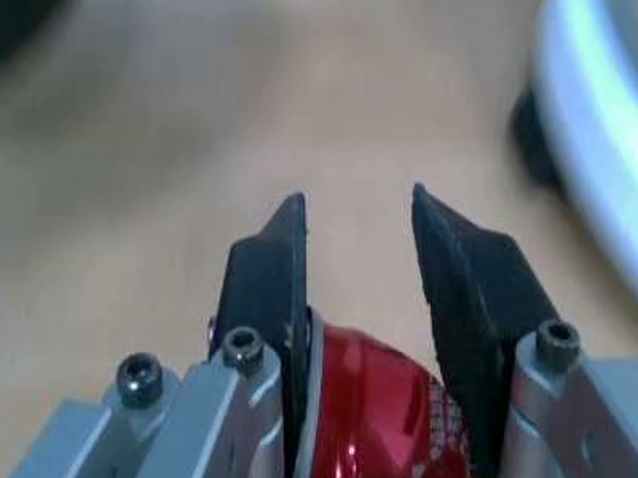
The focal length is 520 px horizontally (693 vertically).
What depth would a depth sensor at the camera report for the spot at (295, 303)?
A) 2.3 in
B) 6.5 in
C) 11.0 in
D) 3.8 in

D) 3.8 in

Which object lies further away from the lens, the spot at (78, 250) or the spot at (120, 91)?
A) the spot at (78, 250)
B) the spot at (120, 91)

B) the spot at (120, 91)

the depth at the spot at (155, 252)?
A) 26.3 in
B) 52.4 in
C) 104.3 in
D) 13.2 in

D) 13.2 in

please estimate depth for the spot at (426, 34)
A) 17.3 in
B) 25.5 in
C) 11.7 in
D) 7.9 in

A) 17.3 in

Depth reading at the spot at (600, 123)?
A) 20.2 in
B) 11.3 in
C) 36.1 in
D) 64.6 in

B) 11.3 in

From the spot at (426, 34), how far is the spot at (120, 91)?
A) 10.0 in
B) 5.5 in

A) 10.0 in

